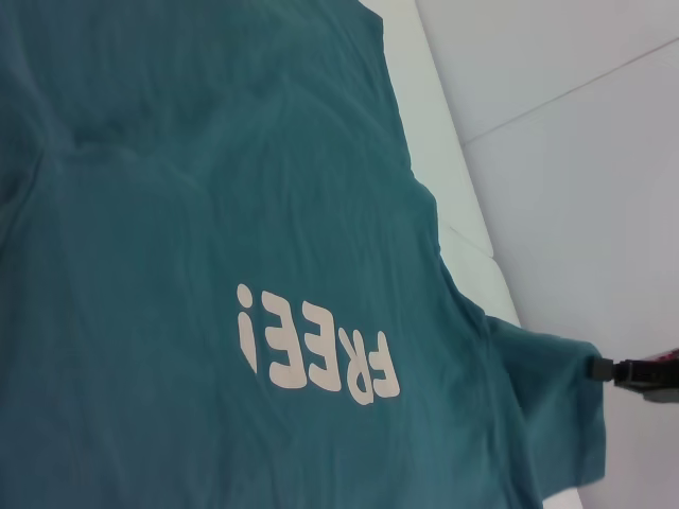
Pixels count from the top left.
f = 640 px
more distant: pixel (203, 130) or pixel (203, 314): pixel (203, 130)
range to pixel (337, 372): 39.3cm
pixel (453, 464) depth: 47.6cm
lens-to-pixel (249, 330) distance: 33.1cm
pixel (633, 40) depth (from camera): 83.9cm
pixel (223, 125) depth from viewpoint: 38.5cm
